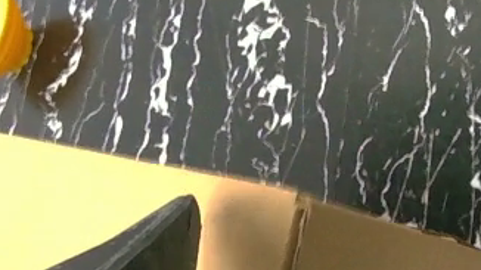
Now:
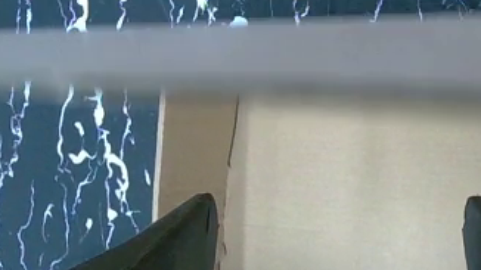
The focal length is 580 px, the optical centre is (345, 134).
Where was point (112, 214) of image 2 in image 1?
hidden
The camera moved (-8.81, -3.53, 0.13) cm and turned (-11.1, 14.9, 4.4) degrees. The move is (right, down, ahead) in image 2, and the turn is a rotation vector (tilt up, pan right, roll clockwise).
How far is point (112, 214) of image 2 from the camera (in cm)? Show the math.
Match in image 1: hidden, so can't triangulate
Depth ≈ 39.7 cm
